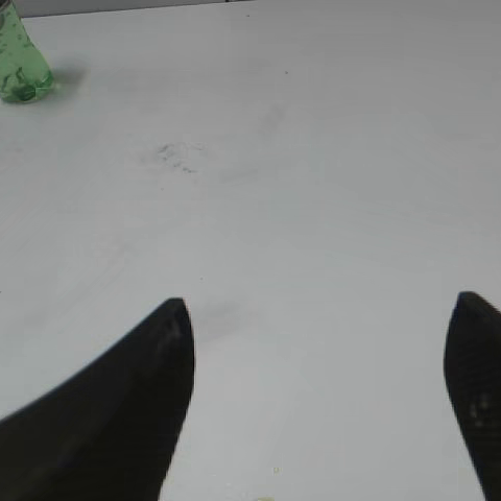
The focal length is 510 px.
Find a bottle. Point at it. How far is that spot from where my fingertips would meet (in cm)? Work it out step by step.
Where the fingertips would meet: pixel (321, 338), depth ≈ 12.1 cm
Bottle: pixel (22, 78), depth ≈ 53.6 cm
Forward = object depth - fingertip depth = 53.6 - 12.1 = 41.5 cm
Right of the fingertips ≈ -31.5 cm
Down from the fingertips ≈ -18.4 cm
Total distance = sqrt(forward^2 + right^2 + down^2) = sqrt(41.5^2 + (-31.5)^2 + (-18.4)^2) = 55.3 cm
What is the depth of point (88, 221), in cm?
44.0
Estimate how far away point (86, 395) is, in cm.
7.8
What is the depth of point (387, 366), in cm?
34.7
